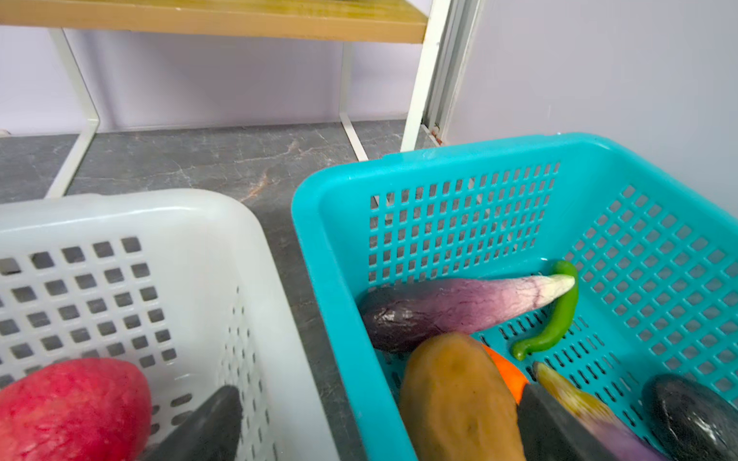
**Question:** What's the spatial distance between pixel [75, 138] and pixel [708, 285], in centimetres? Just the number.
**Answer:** 56.1

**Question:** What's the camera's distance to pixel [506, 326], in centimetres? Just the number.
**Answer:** 24.4

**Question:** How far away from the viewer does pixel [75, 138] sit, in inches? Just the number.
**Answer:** 13.7

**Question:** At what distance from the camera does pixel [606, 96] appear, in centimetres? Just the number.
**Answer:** 27.5

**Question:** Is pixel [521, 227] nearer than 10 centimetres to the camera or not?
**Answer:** No.

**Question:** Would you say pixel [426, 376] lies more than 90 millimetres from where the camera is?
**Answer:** Yes.

